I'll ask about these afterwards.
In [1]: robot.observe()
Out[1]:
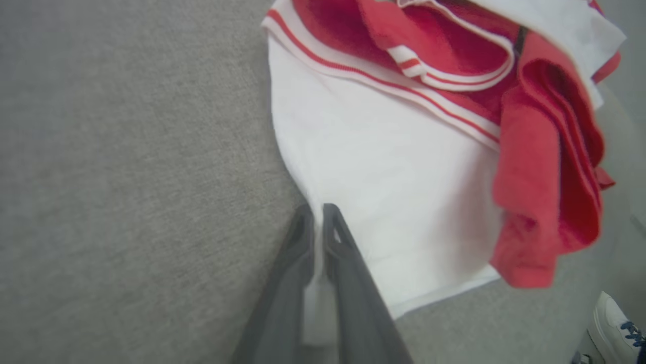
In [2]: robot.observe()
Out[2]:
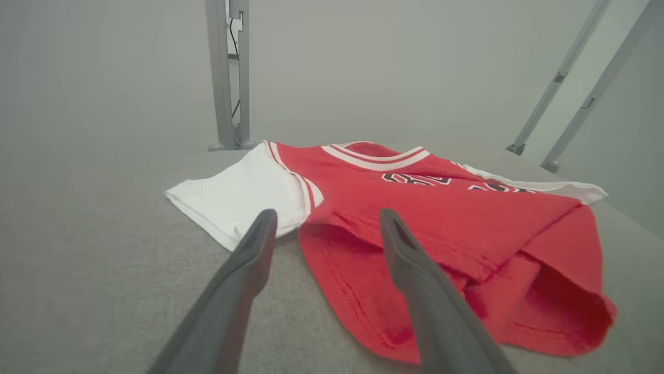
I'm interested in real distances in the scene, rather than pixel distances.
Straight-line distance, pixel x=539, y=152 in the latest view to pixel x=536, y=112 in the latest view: 0.148 m.
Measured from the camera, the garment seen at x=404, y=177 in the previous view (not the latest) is 0.113 m away.
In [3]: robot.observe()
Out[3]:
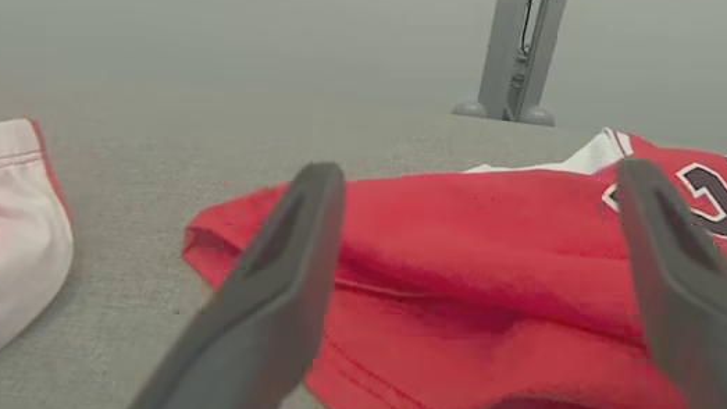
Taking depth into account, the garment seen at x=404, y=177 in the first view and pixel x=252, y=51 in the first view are 0.095 m apart.
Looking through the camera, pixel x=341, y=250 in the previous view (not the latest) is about 0.180 m away.
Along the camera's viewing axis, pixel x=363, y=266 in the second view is 0.172 m out.
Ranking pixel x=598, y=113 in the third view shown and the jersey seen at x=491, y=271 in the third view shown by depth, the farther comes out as pixel x=598, y=113 in the third view shown.
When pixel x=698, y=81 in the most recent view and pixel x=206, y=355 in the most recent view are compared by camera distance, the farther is pixel x=698, y=81 in the most recent view.
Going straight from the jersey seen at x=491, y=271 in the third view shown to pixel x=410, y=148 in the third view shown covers 0.161 m.
